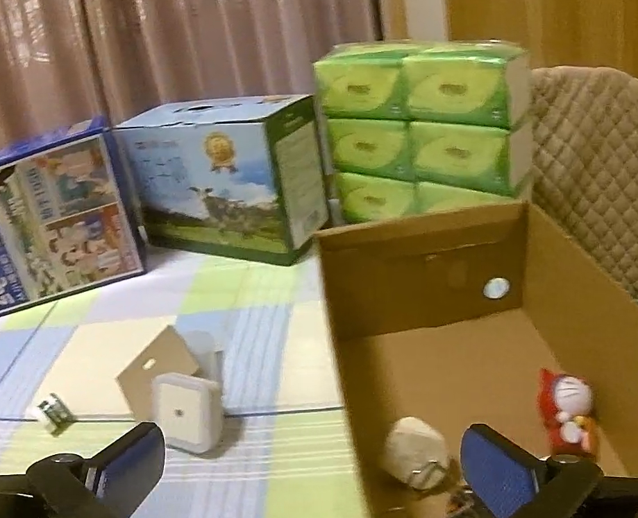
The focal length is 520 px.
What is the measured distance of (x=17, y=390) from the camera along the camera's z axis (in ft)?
1.72

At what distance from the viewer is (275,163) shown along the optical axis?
2.004 feet

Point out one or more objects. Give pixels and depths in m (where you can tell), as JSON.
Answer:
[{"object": "flat tan card box", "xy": [157, 371]}, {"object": "open cardboard box", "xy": [356, 325], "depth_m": 0.517}, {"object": "small white bottle", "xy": [53, 412], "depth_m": 0.458}]

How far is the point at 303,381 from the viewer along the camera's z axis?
48.8cm

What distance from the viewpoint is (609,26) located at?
0.68m

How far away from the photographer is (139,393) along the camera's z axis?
48.0 centimetres

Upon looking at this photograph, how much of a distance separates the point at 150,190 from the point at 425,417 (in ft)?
1.68

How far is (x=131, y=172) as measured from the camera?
731mm

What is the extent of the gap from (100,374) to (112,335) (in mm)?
72

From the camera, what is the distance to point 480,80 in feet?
1.75

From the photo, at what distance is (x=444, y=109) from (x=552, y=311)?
0.27m

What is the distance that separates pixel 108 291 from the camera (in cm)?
68.9

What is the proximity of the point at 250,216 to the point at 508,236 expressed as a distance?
1.077 feet

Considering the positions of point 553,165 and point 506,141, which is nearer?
point 506,141

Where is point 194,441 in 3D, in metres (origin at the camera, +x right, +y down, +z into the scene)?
(-0.107, 0.154, 0.414)

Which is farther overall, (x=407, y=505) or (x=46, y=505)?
(x=407, y=505)

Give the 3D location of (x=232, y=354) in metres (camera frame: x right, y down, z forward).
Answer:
(-0.091, 0.101, 0.537)

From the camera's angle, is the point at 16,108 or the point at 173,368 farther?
the point at 16,108
